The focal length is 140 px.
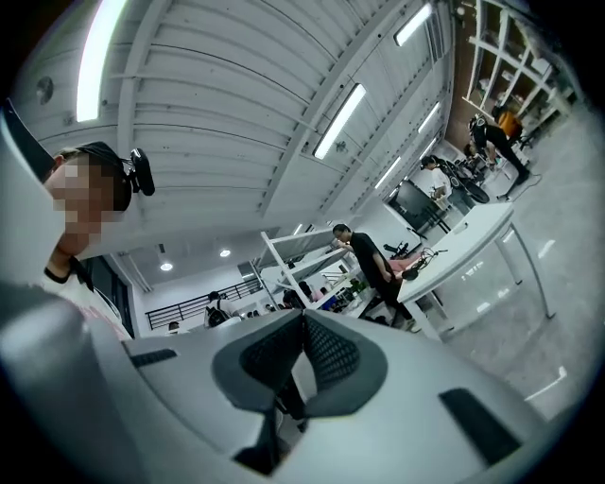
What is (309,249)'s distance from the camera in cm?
262.6

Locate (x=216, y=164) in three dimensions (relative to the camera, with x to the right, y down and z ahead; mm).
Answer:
(-1053, -916, 1447)

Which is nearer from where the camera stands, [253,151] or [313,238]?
[253,151]

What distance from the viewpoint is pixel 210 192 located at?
1667mm

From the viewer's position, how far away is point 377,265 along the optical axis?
1.510 m

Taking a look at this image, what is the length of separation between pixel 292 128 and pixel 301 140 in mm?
236

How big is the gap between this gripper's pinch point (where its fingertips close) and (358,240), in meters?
1.631

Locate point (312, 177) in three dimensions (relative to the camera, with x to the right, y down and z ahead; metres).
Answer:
(0.169, -1.244, 2.698)

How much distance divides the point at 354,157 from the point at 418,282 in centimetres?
280.9

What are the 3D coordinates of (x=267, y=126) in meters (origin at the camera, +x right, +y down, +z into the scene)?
(-0.451, -1.389, 1.441)

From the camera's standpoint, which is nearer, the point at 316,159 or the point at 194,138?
the point at 194,138

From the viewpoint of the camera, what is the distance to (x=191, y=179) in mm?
1367

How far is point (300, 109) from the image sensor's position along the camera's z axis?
57.40 inches

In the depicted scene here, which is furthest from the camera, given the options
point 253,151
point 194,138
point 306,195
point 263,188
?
point 306,195

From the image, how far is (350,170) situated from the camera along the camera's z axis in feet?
10.292

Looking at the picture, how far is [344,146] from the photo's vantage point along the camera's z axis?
192.1 centimetres

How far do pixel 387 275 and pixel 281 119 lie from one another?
89.84 inches

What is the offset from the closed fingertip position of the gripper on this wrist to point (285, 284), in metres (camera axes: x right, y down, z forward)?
(-0.205, 0.446, 1.435)

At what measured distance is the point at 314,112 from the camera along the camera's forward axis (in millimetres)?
1420

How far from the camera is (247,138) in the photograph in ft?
4.700

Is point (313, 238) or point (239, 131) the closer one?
point (239, 131)

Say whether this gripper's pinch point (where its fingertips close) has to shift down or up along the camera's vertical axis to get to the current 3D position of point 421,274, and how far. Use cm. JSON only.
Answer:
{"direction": "down", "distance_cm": 16.5}

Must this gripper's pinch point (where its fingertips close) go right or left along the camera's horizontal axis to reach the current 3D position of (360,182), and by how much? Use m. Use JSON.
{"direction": "right", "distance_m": 1.752}

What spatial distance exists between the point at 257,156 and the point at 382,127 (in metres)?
2.796

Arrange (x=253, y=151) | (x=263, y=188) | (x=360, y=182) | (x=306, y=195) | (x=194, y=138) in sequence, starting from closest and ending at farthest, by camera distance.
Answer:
(x=194, y=138) → (x=253, y=151) → (x=263, y=188) → (x=306, y=195) → (x=360, y=182)

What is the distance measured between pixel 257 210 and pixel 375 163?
3571mm

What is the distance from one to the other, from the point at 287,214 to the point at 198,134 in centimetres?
222.6
